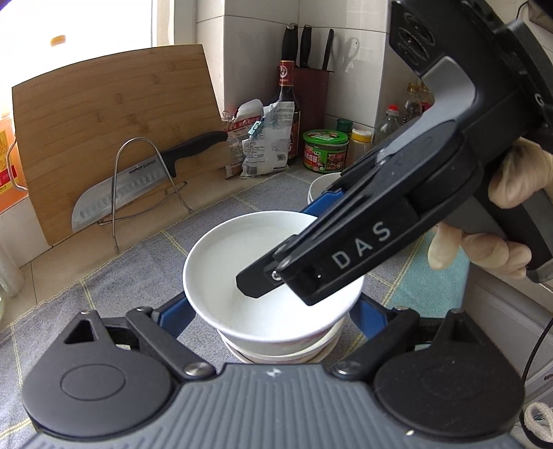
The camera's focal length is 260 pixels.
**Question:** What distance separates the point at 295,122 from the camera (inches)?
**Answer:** 20.7 inches

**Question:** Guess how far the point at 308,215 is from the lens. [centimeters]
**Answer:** 18.3 centimeters

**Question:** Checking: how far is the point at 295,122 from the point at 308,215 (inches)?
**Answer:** 16.2 inches

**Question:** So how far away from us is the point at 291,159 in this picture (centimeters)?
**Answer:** 58.0 centimeters

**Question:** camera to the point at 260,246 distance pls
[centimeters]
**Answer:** 18.8 centimeters

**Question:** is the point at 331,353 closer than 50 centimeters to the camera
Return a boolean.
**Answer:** true

